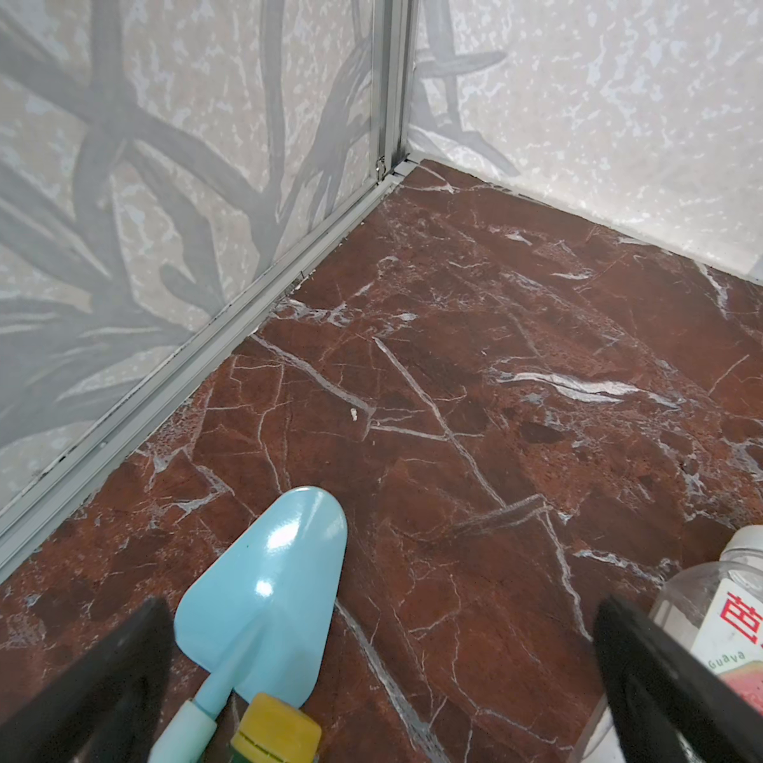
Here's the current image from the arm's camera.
Turn the picture a quarter turn clockwise: would the guava-labelled bottle @ column 740, row 608 be above or below the pale blue trowel?
=> Below.
To set a block down between the guava-labelled bottle @ column 740, row 608 and the pale blue trowel in the image, which side of the guava-labelled bottle @ column 740, row 608 should it go on, left or right?
=> Left.
